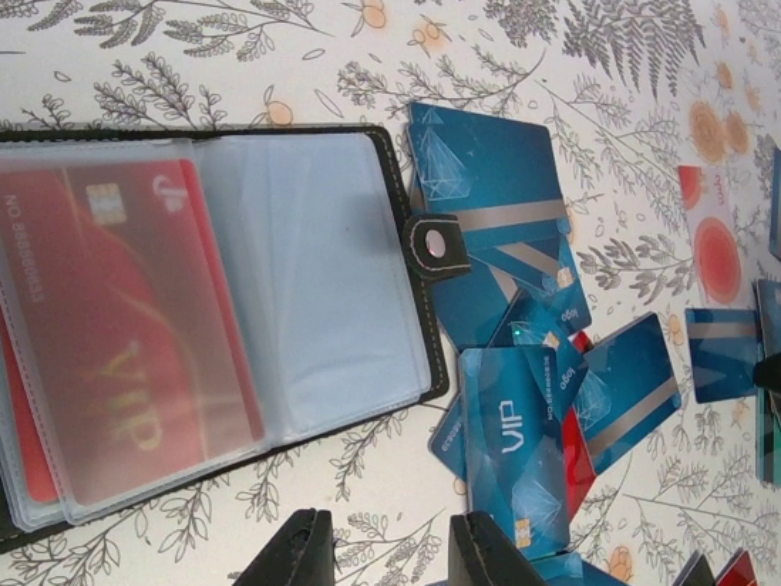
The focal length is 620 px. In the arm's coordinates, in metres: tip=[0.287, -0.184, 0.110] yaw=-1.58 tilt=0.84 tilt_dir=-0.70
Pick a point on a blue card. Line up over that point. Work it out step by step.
Blue card: at (720, 329)
Going straight down, the gripper lands at: (188, 493)
Offset right in the picture: about 0.311 m
Offset up in the picture: about 0.075 m
Picture right, in the arm's axes = (cos(yaw), sin(yaw)) = (cos(-1.58), sin(-1.58)) = (-0.009, -1.000)
Picture up, in the arm's axes = (-sin(yaw), cos(yaw)) = (1.000, -0.009)
Move = offset right * picture right + offset up * picture up = 0.311 * (-0.009, -1.000) + 0.075 * (1.000, -0.009) = (0.072, -0.312) m
Target = tip + move = (0.287, -0.184) + (0.072, -0.312) = (0.359, -0.496) m
Distance to move = sqrt(0.072^2 + (-0.312)^2) = 0.320 m
Lined up before the move (within 0.02 m)? 0.320 >= 0.02, so no
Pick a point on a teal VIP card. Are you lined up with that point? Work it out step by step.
Teal VIP card: at (507, 373)
Going straight down, the gripper lands at: (188, 493)
Offset right in the picture: about 0.128 m
Offset up in the picture: about 0.040 m
Picture right, in the arm's axes = (cos(yaw), sin(yaw)) = (cos(-1.58), sin(-1.58)) = (-0.009, -1.000)
Picture up, in the arm's axes = (-sin(yaw), cos(yaw)) = (1.000, -0.009)
Move = offset right * picture right + offset up * picture up = 0.128 * (-0.009, -1.000) + 0.040 * (1.000, -0.009) = (0.039, -0.128) m
Target = tip + move = (0.287, -0.184) + (0.039, -0.128) = (0.326, -0.312) m
Distance to move = sqrt(0.039^2 + (-0.128)^2) = 0.134 m
Lined up (within 0.02 m)? 0.134 >= 0.02, so no
